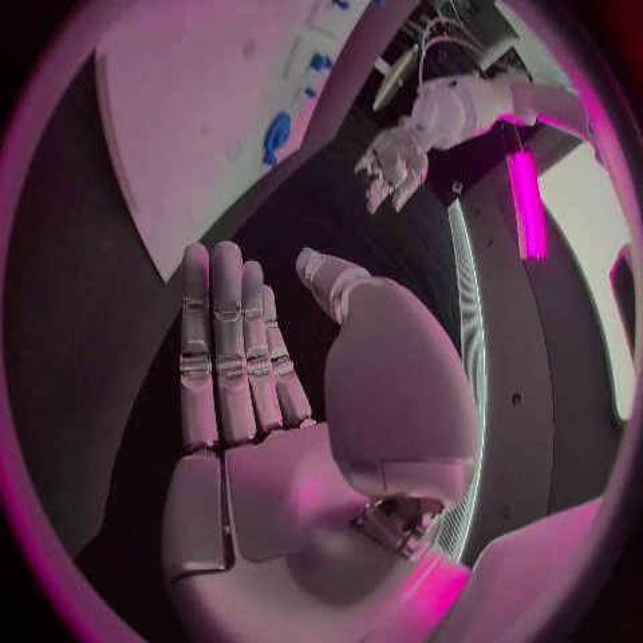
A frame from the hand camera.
### From where this photo was taken, how far away is the point at x=277, y=122? [centimeters] Format: JSON
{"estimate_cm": 17.3}

